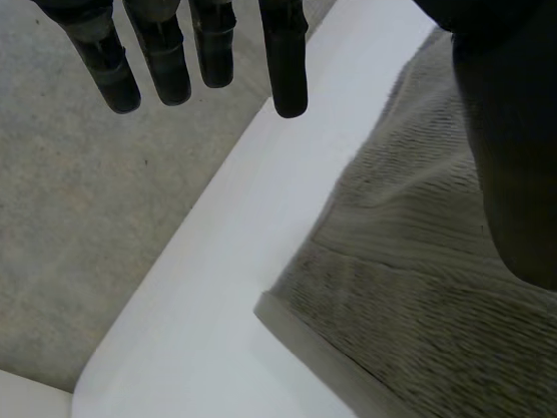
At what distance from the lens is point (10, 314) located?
566 millimetres

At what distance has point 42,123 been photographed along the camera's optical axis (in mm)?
548

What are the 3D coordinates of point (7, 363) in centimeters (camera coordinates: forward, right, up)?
(57.4, -39.1, -22.3)

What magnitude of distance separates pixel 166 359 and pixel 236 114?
16.06 inches

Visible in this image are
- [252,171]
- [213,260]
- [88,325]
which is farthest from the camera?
[88,325]

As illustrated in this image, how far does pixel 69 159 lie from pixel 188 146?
171mm

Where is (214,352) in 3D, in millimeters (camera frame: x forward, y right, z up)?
(338, -55, -123)

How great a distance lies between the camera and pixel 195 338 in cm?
37.8

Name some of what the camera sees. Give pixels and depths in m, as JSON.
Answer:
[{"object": "grey carpeted floor", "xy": [61, 199], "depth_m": 0.571}]

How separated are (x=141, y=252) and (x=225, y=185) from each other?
180 mm

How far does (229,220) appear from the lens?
48.8 cm

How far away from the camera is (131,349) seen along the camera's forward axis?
494mm

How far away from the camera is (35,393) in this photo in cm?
54.8

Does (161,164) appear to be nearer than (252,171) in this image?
No

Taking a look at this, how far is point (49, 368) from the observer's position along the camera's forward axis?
59.7cm

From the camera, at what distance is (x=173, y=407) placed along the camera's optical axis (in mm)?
338

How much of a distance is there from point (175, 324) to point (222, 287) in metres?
0.083

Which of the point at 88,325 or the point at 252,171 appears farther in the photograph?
the point at 88,325
